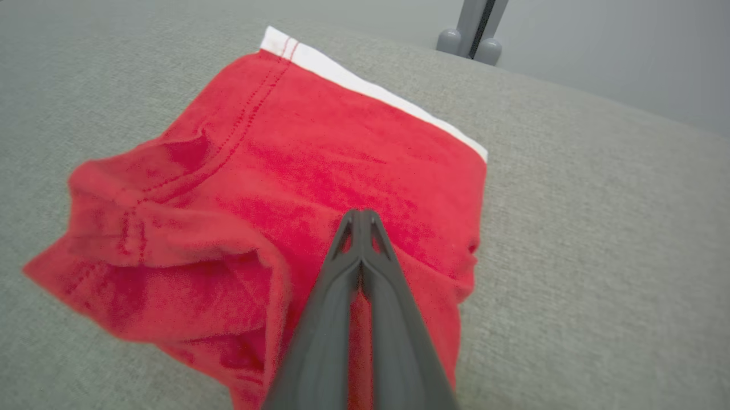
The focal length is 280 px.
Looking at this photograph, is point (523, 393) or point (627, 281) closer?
point (523, 393)

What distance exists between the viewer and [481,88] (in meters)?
0.224

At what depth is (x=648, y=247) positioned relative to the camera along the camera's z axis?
150 millimetres

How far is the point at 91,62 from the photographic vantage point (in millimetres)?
228

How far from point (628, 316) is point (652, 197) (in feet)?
0.294

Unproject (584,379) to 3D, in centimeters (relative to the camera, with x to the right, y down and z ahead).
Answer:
(9.6, 7.8, 11.5)

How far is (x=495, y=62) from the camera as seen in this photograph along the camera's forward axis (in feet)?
1.585

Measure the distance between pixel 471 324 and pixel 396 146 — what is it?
9.1 centimetres

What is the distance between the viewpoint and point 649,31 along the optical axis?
0.373m

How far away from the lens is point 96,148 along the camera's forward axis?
0.570 ft

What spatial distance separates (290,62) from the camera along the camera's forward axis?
0.498 ft

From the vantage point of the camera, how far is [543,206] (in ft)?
0.528

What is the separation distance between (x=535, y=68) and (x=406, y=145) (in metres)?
0.482

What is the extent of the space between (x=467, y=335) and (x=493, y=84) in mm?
198

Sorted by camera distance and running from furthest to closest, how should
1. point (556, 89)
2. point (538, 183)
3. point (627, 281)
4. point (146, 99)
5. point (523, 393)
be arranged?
point (556, 89)
point (146, 99)
point (538, 183)
point (627, 281)
point (523, 393)

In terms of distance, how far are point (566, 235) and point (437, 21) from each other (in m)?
0.471

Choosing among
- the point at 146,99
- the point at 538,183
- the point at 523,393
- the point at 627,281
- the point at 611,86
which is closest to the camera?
the point at 523,393

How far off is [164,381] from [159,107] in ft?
0.579

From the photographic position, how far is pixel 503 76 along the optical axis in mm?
241

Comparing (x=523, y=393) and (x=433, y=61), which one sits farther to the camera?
(x=433, y=61)

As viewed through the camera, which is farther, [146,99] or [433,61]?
[433,61]

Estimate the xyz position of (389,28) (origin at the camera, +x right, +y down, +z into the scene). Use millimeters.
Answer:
(48, -329, 522)

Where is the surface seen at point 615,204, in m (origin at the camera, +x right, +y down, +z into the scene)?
(0.153, 0.002, 0.165)
